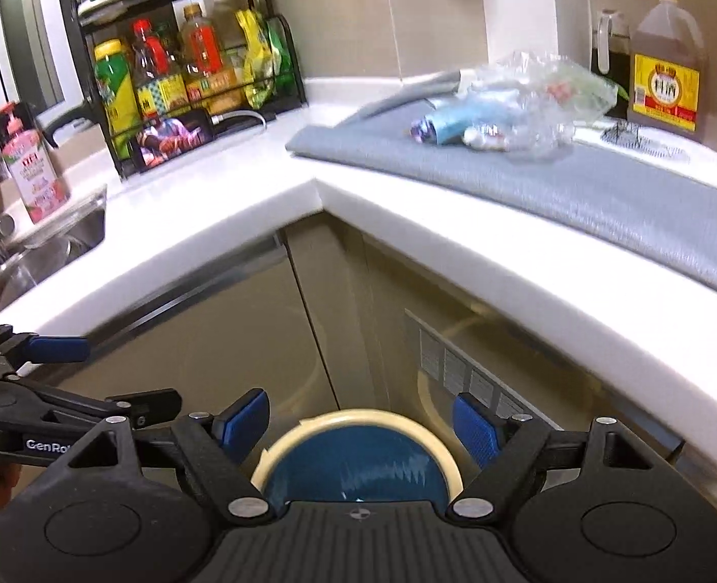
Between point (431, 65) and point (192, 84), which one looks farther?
point (192, 84)

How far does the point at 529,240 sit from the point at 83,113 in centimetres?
93.9

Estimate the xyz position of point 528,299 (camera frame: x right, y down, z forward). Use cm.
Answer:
(10.2, 0.4, 21.4)

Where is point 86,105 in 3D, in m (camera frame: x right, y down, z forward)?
(-0.630, -0.439, 0.639)

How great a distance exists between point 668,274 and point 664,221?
5.4 cm

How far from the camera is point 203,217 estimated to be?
358 millimetres

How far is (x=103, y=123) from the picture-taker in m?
0.533

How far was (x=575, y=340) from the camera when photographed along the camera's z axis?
0.631ft

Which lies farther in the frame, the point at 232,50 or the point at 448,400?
the point at 232,50

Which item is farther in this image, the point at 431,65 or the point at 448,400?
the point at 431,65

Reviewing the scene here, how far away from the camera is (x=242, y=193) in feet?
1.271

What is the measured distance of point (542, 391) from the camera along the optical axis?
0.266m

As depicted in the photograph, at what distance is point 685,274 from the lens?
181 millimetres

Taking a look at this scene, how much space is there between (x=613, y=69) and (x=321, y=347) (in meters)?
0.644

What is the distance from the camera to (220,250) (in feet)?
1.176

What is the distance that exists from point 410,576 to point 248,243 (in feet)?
1.223

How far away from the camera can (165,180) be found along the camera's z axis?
50.9cm

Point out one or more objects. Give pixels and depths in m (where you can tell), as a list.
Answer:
- brown jug (666, 74)
- phone (174, 137): 0.606 m
- sink (50, 242): 0.487 m
- grey mat (595, 191): 0.256 m
